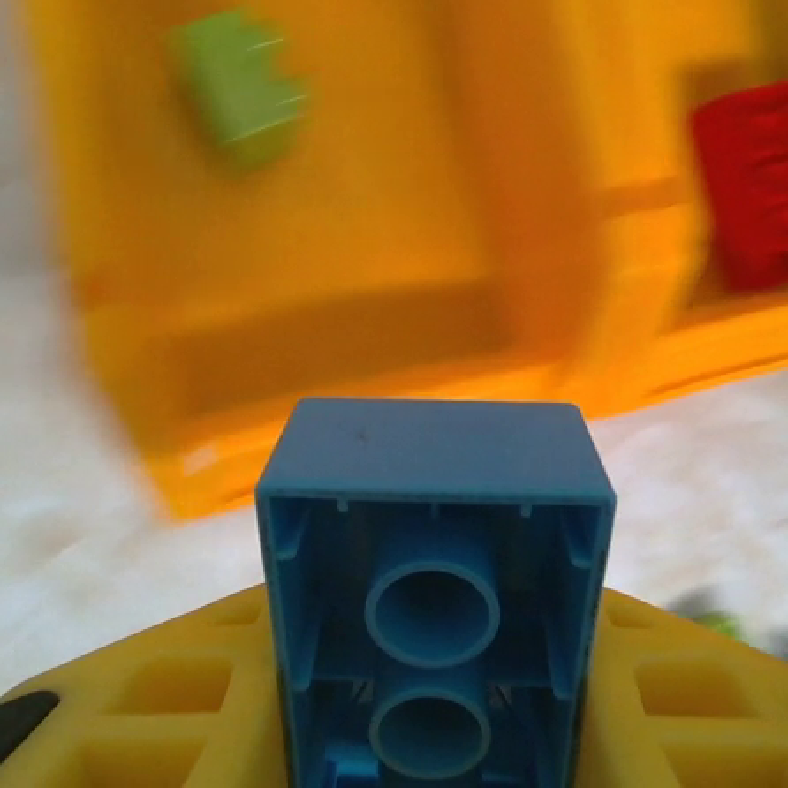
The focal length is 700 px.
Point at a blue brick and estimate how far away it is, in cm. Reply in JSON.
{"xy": [435, 532], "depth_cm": 6.5}
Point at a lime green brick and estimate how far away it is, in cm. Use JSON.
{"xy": [251, 108], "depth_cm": 18.1}
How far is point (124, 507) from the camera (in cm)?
20.2
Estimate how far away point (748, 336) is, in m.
0.21
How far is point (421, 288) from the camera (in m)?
0.22
